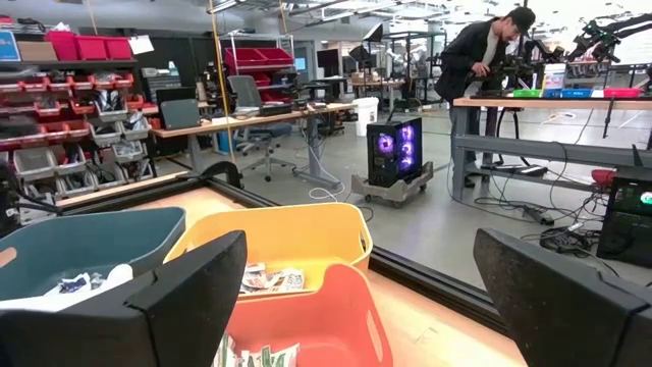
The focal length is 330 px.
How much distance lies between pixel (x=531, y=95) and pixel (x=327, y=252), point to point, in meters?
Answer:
1.5 m
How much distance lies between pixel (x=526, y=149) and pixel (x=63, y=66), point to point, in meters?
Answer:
2.6 m
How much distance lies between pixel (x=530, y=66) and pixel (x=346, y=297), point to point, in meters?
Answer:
1.8 m
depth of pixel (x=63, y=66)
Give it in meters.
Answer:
1.8 m
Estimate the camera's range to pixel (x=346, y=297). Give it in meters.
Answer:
0.3 m
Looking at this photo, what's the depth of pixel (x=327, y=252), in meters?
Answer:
0.4 m
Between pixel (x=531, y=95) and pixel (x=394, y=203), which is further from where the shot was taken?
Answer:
Pixel (x=394, y=203)
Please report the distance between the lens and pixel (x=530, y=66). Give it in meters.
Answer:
1.6 m
